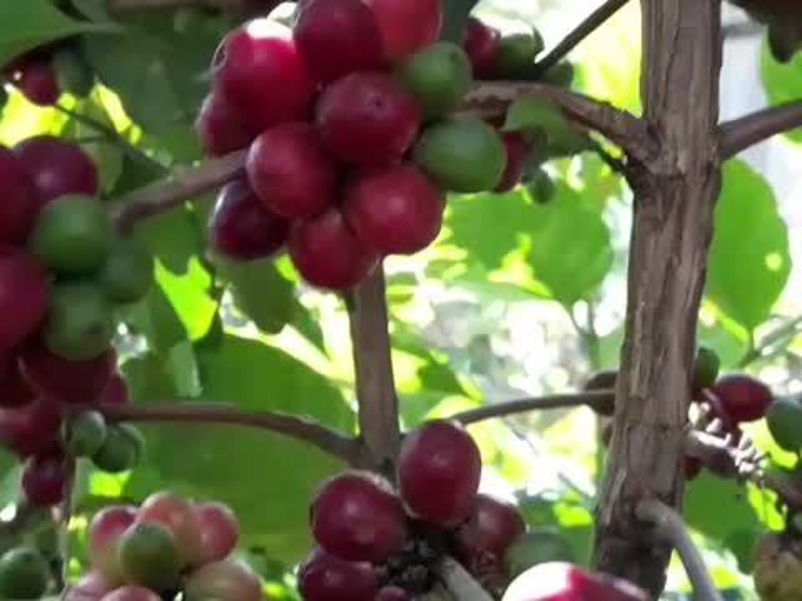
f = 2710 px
By my estimate, the ripe coffee berry located at (263, 74) is 35.4 cm from the camera.
From the camera's viewpoint, the farther of the surface at (497, 267) and the thin twig located at (204, 418) is the surface at (497, 267).
The ripe coffee berry located at (263, 74) lies at a distance from the green leaf located at (241, 451) of about 15.2 cm.
Measured from the camera, the farther of the green leaf located at (241, 451) and the surface at (408, 136) is the green leaf located at (241, 451).
